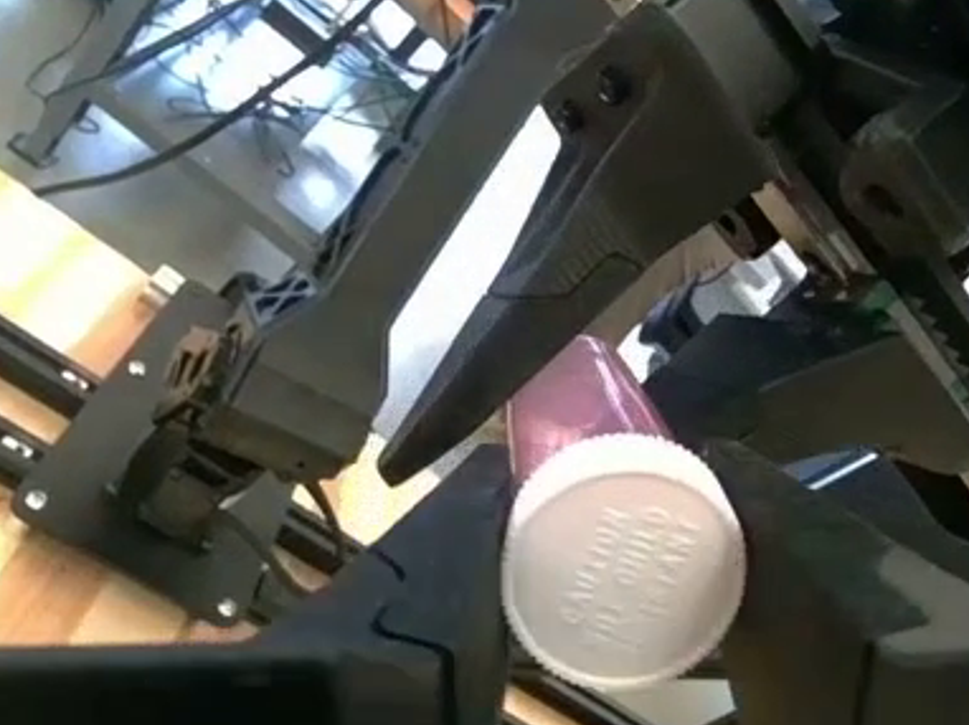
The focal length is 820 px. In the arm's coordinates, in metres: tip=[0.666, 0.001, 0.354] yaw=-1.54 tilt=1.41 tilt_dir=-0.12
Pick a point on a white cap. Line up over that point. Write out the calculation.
White cap: at (622, 561)
Going straight down, the gripper lands at: (599, 483)
Gap right in the picture: about -0.009 m (measured parallel to the ground, though from here the point appears right of the landing spot)
Gap up in the picture: about -0.025 m
Picture right, in the arm's axes = (cos(yaw), sin(yaw)) = (cos(-1.54), sin(-1.54)) = (0.031, -1.000)
Picture up, in the arm's axes = (-sin(yaw), cos(yaw)) = (1.000, 0.031)
Move = gap right * picture right + gap up * picture up = -0.009 * (0.031, -1.000) + (-0.025) * (1.000, 0.031) = (-0.025, 0.008) m
Target = tip + move = (0.666, 0.001) + (-0.025, 0.008) = (0.641, 0.009) m
Distance to move = sqrt((-0.025)^2 + 0.008^2) = 0.026 m
Lined up already (within 0.02 m)? 0.026 >= 0.02, so no
